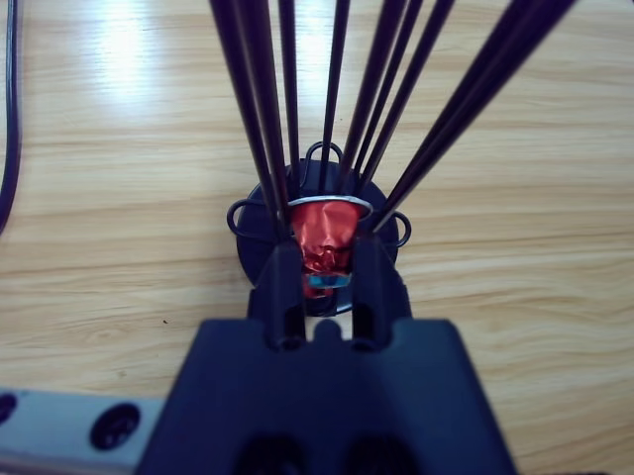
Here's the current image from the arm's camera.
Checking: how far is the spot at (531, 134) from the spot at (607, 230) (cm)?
Estimated: 9.8 centimeters.

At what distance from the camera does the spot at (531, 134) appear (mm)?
Depth: 244 millimeters.

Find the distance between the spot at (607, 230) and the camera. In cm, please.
The camera is 23.1 centimeters from the spot at (607, 230).

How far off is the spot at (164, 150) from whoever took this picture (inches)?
About 8.2 inches from the camera.

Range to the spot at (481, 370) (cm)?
19.6 centimeters from the camera.

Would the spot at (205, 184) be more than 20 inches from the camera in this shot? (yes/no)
no

